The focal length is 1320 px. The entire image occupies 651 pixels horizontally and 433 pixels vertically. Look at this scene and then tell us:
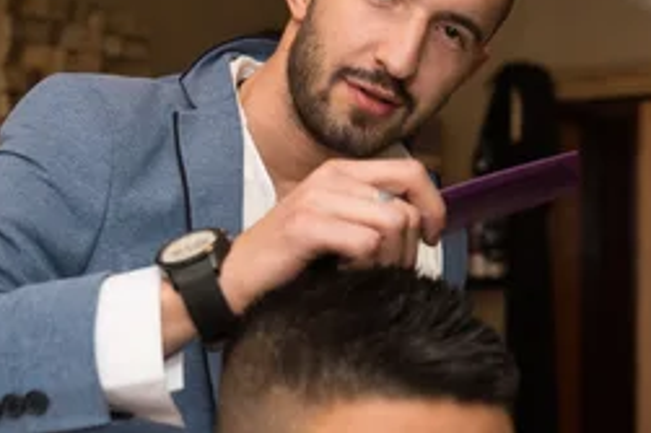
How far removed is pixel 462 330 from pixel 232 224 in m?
0.26

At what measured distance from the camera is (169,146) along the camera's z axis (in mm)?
1179

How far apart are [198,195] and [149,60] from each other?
353cm

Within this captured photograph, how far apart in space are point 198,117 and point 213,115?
1 cm

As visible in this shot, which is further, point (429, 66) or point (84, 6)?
point (84, 6)

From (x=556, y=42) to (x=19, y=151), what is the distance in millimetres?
4025

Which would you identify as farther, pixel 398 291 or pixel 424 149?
pixel 424 149

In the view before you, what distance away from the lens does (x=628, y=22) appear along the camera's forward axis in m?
4.73

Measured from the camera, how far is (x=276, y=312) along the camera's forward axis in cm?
101

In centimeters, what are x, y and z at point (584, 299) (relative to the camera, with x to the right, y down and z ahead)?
(107, 34, 543)

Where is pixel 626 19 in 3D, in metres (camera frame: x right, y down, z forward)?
(1.07, -0.70, 4.74)

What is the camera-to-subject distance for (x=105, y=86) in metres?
1.17

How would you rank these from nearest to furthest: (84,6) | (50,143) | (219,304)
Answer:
(219,304)
(50,143)
(84,6)

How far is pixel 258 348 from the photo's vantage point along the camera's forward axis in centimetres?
101

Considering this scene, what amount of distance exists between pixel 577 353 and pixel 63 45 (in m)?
2.42

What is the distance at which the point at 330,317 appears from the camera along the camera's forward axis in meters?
1.00

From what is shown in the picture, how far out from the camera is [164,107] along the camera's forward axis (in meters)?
1.20

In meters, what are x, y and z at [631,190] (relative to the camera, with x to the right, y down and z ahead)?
(1.28, -0.11, 5.56)

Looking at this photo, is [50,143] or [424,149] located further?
[424,149]

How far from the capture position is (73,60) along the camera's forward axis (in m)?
4.23

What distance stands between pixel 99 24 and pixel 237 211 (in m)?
3.25

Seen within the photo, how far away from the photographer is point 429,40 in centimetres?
115

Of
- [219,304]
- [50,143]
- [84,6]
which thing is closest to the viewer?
[219,304]
